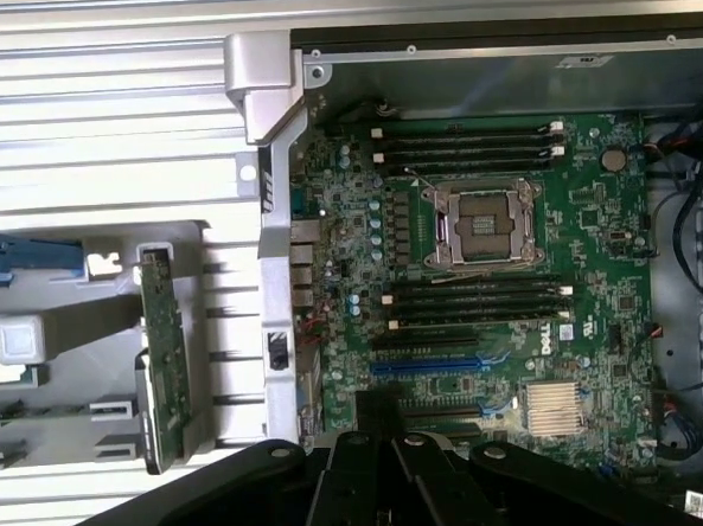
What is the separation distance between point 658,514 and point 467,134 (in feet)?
1.13

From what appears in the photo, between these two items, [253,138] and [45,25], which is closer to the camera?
[253,138]

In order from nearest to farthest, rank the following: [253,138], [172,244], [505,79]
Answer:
[253,138]
[505,79]
[172,244]

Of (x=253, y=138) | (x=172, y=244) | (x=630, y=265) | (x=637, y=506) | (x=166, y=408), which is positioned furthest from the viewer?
(x=630, y=265)

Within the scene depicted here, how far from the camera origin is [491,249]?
393 mm

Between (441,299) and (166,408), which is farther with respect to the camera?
(441,299)

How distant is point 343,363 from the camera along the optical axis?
0.40 metres

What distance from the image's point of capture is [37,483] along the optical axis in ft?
1.35

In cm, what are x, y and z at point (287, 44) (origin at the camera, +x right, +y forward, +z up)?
(-3.3, 24.0, 11.3)

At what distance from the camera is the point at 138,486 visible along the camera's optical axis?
41.6 centimetres

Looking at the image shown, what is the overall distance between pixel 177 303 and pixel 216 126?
15.9 centimetres

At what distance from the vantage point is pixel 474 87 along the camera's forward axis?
31.3cm

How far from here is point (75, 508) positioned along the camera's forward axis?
0.41 meters

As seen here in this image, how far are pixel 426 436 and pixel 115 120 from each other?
1.329 ft

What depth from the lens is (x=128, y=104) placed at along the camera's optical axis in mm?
408

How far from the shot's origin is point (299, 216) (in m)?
0.38

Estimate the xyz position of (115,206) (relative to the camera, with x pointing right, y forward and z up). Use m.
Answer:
(-0.210, 0.410, 0.050)

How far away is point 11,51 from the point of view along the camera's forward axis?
1.329 feet

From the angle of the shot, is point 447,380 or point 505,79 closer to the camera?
point 505,79

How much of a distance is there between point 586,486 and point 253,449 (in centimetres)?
7.1

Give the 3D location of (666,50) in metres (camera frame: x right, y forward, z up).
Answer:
(0.168, 0.251, 0.114)

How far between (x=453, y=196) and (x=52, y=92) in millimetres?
363

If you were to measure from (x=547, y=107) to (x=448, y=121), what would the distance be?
0.08 metres
